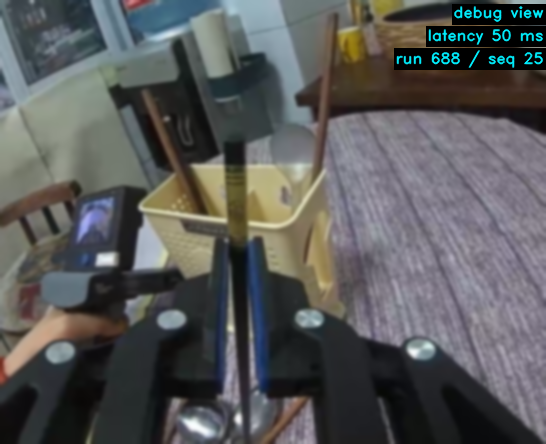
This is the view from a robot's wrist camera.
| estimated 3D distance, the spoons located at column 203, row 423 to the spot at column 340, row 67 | 103.3 cm |
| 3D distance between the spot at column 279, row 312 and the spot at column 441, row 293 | 28.1 cm |
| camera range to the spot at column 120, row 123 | 104.9 cm |
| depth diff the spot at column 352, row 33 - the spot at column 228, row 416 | 72.7 cm |
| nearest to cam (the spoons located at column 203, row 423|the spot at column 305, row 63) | the spoons located at column 203, row 423 |
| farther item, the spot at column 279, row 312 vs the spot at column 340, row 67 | the spot at column 340, row 67 |
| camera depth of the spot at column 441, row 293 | 31.2 cm |
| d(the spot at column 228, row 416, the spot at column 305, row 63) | 93.0 cm |
